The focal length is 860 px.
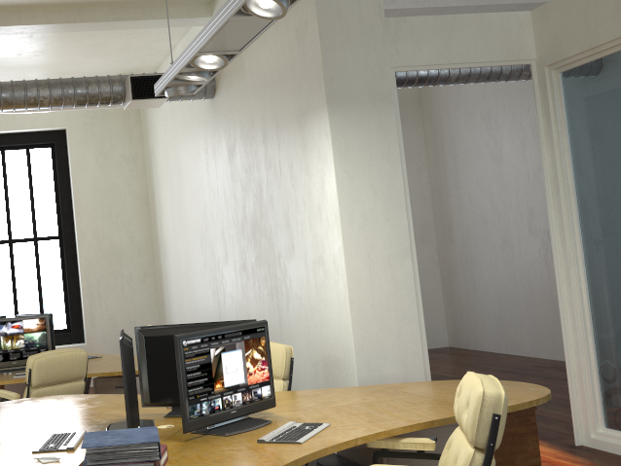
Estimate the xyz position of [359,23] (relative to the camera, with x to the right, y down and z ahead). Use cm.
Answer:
(36, -160, 685)

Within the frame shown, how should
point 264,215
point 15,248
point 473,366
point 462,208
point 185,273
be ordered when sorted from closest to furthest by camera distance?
point 264,215
point 185,273
point 473,366
point 462,208
point 15,248

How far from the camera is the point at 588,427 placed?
7.24 metres

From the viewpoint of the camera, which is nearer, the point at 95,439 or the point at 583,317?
the point at 95,439

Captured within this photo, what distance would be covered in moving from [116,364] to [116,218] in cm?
476

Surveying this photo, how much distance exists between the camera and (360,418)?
4852 millimetres

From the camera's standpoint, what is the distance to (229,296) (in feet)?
31.2

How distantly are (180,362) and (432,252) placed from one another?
1068 cm

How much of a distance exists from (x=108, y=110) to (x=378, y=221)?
7.34 meters

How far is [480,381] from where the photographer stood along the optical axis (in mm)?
4126

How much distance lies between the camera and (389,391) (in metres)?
5.74

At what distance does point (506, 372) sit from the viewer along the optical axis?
11.5m

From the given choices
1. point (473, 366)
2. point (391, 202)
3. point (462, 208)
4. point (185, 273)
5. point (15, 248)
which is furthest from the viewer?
point (15, 248)

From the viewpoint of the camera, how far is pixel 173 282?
471 inches

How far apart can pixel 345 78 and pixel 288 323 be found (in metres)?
2.31

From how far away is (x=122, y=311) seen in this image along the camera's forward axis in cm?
1284

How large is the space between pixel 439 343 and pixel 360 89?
859cm

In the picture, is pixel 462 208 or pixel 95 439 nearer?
pixel 95 439

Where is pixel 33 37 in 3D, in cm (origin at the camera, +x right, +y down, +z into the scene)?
(-311, -224, 944)

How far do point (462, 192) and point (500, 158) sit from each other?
3.61 feet

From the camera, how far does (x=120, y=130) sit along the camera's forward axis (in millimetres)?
13013

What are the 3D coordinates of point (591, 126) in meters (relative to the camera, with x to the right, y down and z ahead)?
(2.01, -0.79, 7.02)
